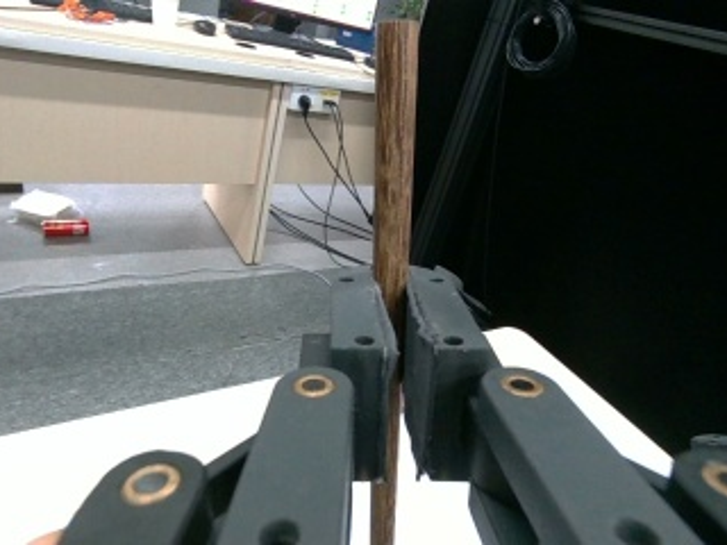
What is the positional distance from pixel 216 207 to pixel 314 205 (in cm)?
54.2

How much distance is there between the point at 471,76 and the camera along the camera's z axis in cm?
140.2

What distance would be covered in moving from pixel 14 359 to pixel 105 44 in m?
0.83

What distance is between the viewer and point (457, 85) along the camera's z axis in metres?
1.46

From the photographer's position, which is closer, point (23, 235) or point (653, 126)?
point (653, 126)

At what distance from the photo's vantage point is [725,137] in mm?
1008

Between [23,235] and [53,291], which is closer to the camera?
[53,291]

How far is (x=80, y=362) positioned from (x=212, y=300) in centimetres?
45.9

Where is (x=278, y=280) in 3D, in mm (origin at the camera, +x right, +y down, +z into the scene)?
(-321, 30, 1838)

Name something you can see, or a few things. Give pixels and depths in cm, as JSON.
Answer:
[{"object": "chopstick", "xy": [394, 146], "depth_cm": 9.5}]

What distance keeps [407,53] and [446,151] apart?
4.764 ft

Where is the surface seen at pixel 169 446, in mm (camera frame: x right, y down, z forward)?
(-158, 141, 393)

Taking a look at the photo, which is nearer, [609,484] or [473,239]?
[609,484]

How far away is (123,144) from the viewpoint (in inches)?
55.37

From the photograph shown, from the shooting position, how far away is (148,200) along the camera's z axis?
6.961ft

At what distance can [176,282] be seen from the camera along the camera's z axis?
65.75 inches

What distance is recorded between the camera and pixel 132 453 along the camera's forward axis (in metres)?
0.38

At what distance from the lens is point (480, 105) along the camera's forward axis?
54.95 inches
